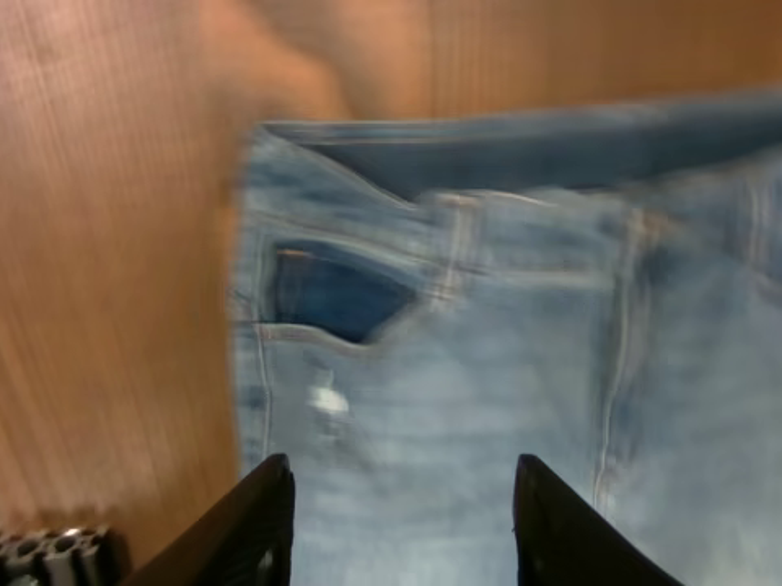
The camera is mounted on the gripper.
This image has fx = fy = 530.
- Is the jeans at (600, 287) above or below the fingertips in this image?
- above
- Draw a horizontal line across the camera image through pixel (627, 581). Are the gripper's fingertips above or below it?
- above
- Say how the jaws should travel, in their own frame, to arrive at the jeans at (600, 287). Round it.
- 4 in to the right, then 2 in down, then 8 in forward
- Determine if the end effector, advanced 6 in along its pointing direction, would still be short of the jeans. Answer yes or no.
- yes
